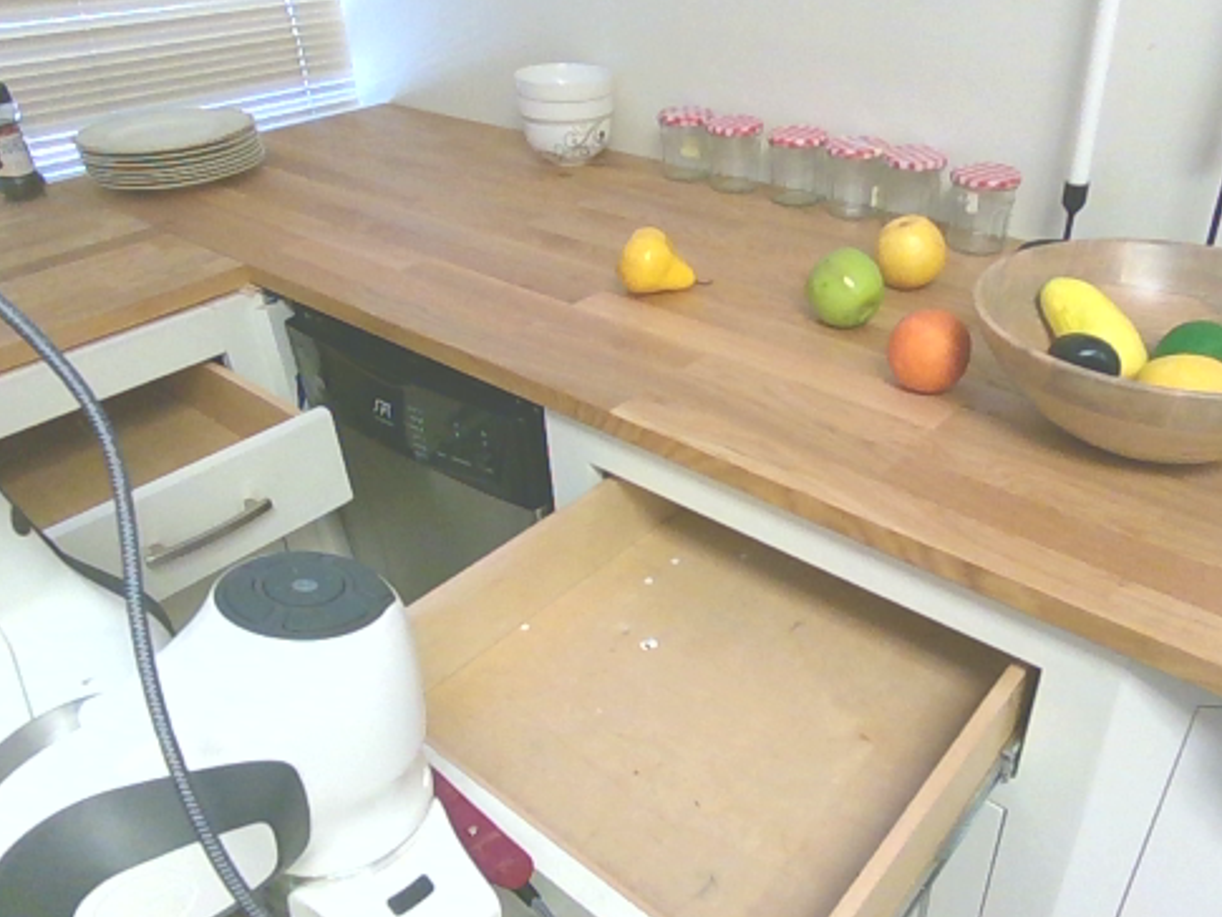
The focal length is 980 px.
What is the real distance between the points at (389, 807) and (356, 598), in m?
0.106
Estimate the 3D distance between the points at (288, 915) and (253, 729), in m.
0.124
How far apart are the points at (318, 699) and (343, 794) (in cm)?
5.3
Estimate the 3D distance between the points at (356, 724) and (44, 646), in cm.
13.7
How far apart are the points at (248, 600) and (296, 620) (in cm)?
2.2
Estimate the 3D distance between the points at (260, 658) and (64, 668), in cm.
9.2
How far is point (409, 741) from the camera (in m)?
0.438
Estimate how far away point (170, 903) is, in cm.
37.0
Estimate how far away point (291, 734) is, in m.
0.392
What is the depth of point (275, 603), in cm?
39.3
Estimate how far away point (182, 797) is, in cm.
36.4
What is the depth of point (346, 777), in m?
0.413
